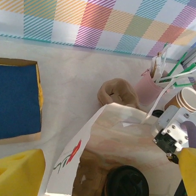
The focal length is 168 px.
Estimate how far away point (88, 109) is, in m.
0.51
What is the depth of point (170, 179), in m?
0.33
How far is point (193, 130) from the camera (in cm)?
17.7
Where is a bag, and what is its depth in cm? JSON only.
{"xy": [116, 136], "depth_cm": 31.4}
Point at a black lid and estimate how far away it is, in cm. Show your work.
Location: (127, 183)
Endpoints: (105, 180), (146, 180)
Apparent span = 146 - 105 = 41 px
Actual span ≈ 8.5 cm
Distance = focal length * actual span / apparent span = 168 * 8.5 / 41 = 34.8 cm
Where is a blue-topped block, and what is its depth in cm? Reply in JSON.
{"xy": [5, 102], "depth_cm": 39.3}
